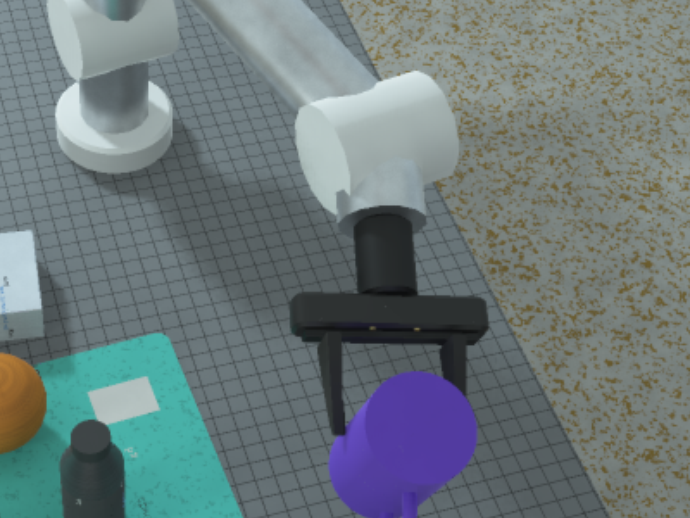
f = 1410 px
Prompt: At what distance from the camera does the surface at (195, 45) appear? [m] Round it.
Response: 1.5 meters

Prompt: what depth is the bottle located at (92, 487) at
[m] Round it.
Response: 1.1 meters

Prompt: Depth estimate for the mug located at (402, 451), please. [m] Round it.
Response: 1.0 meters

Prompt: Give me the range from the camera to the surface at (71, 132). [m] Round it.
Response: 1.4 meters

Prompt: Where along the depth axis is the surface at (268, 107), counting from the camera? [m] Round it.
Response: 1.5 meters

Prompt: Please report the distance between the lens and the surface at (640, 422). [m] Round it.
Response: 2.4 meters

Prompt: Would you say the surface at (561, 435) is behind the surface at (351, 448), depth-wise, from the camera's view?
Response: yes

